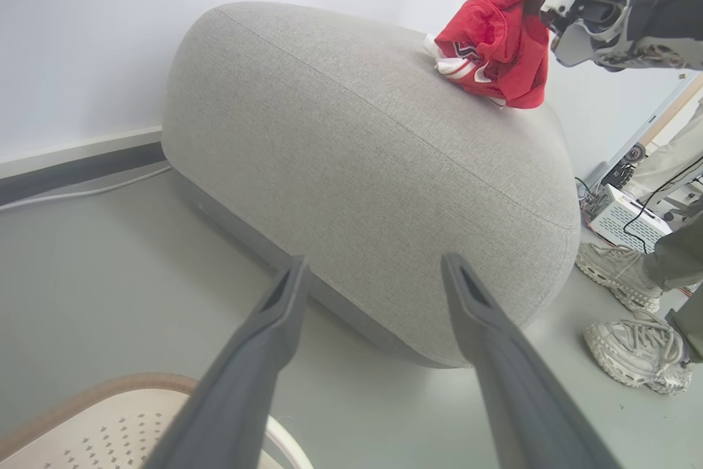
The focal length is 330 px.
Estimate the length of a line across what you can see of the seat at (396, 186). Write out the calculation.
True size ≈ 53.4 cm
Endpoints: (173, 61), (565, 281)
Apparent size = √((565 - 173)² + (281 - 61)²) = 450 px
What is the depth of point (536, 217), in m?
0.33
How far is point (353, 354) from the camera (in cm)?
52.4
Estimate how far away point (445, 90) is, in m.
0.41
